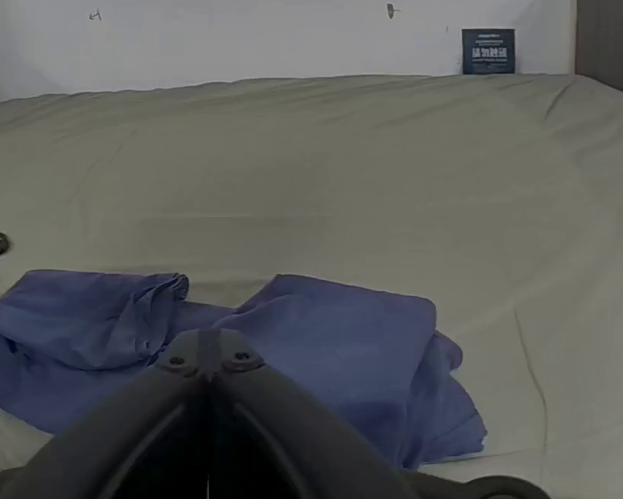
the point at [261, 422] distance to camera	8.0 centimeters
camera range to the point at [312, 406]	8.4 centimeters
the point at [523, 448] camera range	29.3 centimeters
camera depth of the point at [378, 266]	47.3 centimeters
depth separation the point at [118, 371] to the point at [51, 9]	83.3 centimeters
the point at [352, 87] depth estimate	104.1 centimeters
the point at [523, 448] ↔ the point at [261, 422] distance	30.2 centimeters
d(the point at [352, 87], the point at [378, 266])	70.8 centimeters
